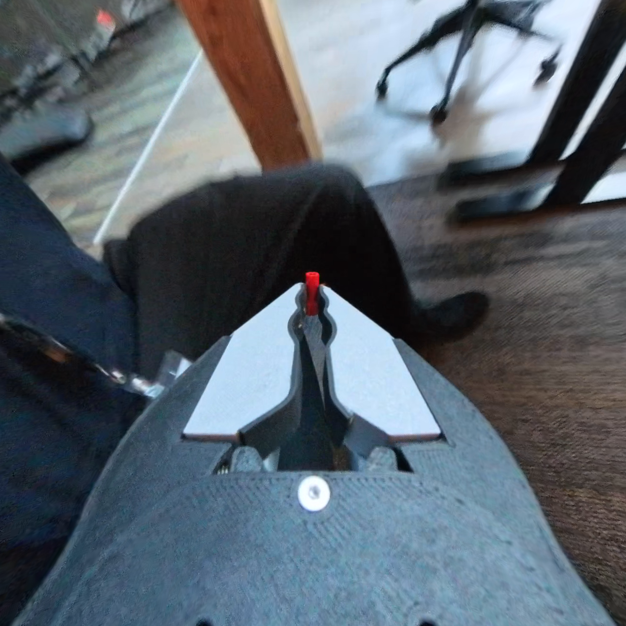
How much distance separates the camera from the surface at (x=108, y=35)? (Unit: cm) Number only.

371.7

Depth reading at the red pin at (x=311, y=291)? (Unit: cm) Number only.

13.4

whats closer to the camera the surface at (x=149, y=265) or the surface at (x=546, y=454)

surface at (x=149, y=265)

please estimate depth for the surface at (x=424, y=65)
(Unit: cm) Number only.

124.8

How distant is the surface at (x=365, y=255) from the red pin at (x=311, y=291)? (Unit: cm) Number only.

16.0

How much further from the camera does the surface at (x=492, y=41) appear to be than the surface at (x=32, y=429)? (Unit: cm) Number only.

102.1

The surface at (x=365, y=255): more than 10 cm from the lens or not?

yes

